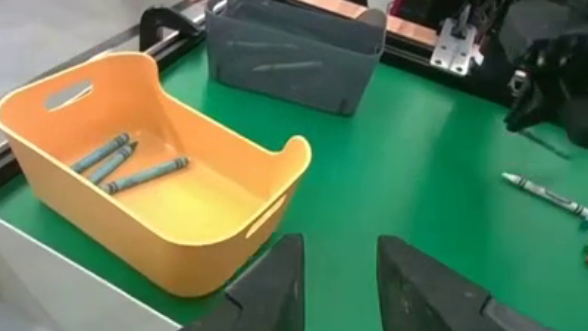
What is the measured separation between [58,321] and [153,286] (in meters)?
0.064

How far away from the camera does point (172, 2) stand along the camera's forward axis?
2646mm

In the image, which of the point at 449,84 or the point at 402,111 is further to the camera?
the point at 449,84

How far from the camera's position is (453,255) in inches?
16.15

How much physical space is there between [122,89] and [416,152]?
30.4 cm

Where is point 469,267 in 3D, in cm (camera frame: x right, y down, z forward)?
(15.0, 8.7, 40.3)

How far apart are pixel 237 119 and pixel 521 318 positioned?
0.452m

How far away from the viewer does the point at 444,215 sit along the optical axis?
17.57 inches

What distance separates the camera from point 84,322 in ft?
0.917

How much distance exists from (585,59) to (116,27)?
232.1cm

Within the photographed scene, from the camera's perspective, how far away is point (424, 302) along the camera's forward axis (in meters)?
0.076

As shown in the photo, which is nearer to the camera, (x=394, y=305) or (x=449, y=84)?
(x=394, y=305)

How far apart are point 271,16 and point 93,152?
12.61 inches

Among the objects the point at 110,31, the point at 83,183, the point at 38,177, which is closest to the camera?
the point at 83,183

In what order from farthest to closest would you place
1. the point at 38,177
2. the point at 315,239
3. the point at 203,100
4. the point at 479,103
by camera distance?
the point at 479,103 > the point at 203,100 > the point at 315,239 > the point at 38,177

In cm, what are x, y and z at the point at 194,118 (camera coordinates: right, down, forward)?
(-8.5, -4.0, 41.3)

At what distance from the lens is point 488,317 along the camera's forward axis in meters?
0.066

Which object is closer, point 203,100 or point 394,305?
point 394,305

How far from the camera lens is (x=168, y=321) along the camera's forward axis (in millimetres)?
233

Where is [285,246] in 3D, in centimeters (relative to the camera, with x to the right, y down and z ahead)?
(-0.2, 1.6, 9.7)

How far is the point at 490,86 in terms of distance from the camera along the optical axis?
0.628m

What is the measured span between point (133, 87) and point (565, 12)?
1.231 ft

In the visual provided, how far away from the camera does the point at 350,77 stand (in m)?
0.512
